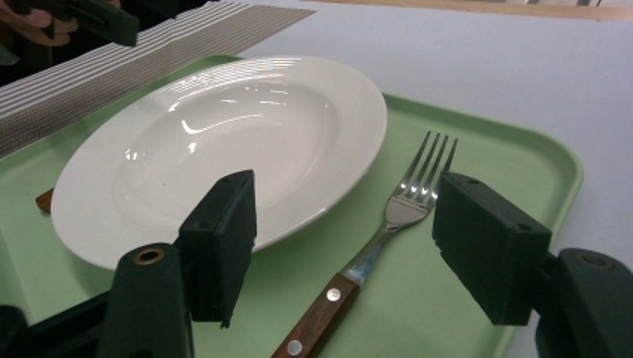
- the fork at x=403, y=202 depth beyond point x=450, y=228: 9.7 centimetres.
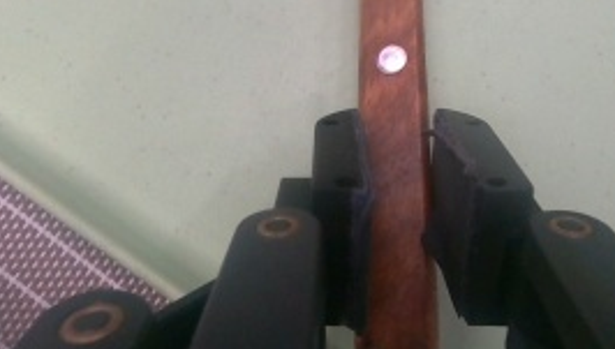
- point x=186, y=28 depth beyond point x=426, y=280: 3.5 centimetres.
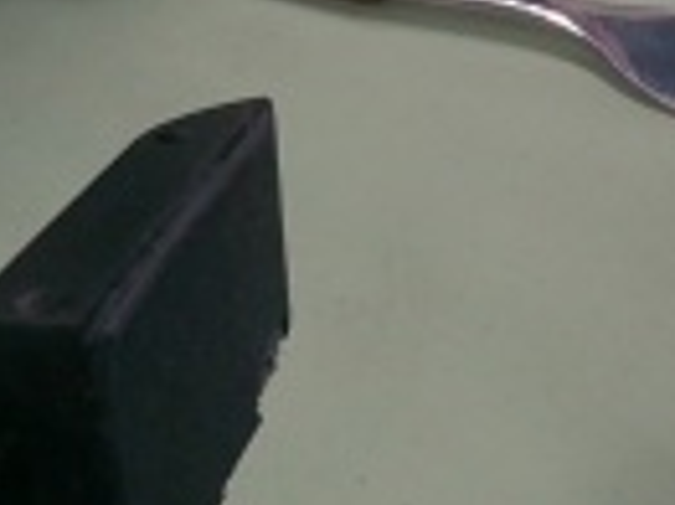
- the fork at x=584, y=28 depth beyond point x=409, y=389: 3.4 centimetres.
